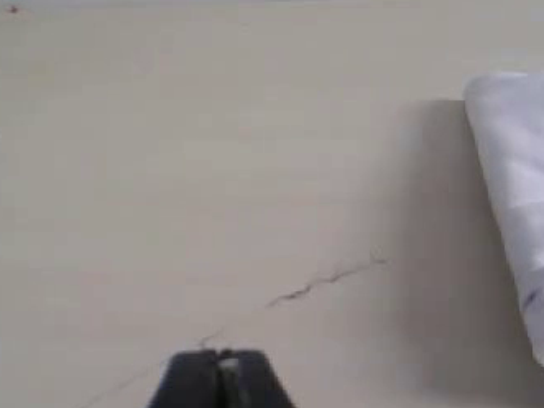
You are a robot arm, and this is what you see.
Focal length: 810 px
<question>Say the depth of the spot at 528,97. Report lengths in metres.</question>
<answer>I'd estimate 0.468 metres.</answer>
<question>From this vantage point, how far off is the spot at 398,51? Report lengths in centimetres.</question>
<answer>58.2 centimetres, roughly.</answer>
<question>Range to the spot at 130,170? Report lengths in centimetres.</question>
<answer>That's 46.8 centimetres.</answer>
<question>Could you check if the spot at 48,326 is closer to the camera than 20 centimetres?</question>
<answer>No.</answer>
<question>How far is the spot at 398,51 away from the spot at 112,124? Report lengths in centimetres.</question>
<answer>About 21.1 centimetres.</answer>
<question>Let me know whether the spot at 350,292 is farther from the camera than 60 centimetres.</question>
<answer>No.</answer>
